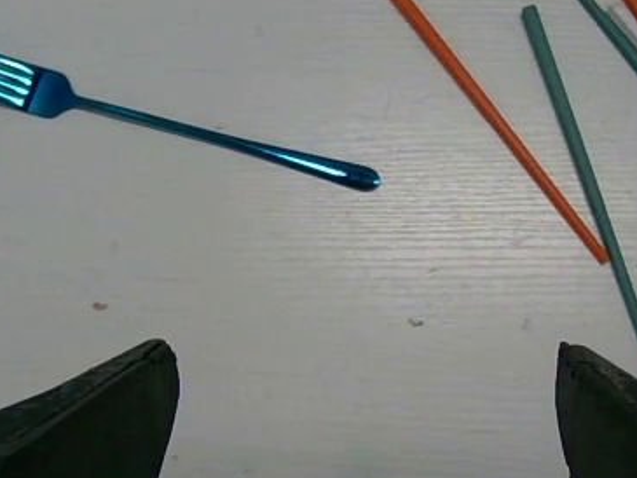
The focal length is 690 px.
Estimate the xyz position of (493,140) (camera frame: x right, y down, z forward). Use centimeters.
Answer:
(8.2, -4.6, 31.9)

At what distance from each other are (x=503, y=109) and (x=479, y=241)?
0.212 ft

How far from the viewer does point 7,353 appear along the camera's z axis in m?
0.34

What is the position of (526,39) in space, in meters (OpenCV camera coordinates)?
(0.100, -0.096, 0.325)

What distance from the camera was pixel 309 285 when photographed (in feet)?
1.05

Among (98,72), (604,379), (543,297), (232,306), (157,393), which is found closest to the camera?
(604,379)

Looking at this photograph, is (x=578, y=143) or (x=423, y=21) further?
(x=423, y=21)

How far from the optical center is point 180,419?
320 mm

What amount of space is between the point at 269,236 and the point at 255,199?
0.02m

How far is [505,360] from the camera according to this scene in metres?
0.30

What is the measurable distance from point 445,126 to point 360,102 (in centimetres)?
4.3

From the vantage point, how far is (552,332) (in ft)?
0.99

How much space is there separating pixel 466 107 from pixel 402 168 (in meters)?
0.04

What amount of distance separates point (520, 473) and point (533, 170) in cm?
13.8

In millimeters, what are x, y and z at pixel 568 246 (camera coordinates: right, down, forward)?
(115, 3, 306)

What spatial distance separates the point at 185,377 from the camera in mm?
323

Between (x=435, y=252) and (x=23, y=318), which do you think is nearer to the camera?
(x=435, y=252)

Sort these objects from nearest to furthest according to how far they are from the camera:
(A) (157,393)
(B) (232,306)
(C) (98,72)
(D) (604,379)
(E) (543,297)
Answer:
(D) (604,379)
(A) (157,393)
(E) (543,297)
(B) (232,306)
(C) (98,72)

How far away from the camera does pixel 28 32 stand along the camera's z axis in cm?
36.3

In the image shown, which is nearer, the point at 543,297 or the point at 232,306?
the point at 543,297

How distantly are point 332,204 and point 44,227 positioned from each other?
0.14 metres

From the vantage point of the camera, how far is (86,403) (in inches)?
4.28

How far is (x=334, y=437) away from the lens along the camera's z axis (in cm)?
30.8
